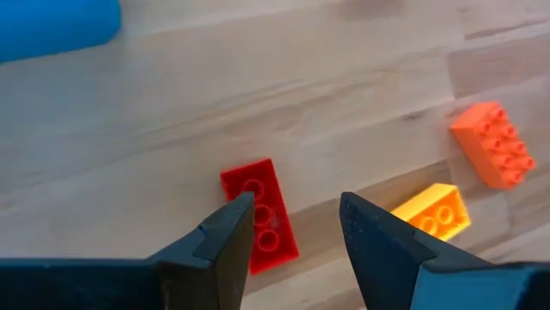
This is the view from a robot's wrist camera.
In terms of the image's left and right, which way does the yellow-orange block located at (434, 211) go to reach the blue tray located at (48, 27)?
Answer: Left
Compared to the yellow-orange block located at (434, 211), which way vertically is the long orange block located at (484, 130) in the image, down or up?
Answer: Up
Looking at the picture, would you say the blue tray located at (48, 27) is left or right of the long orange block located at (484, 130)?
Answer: Left
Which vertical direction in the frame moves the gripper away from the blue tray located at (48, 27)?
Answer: Down
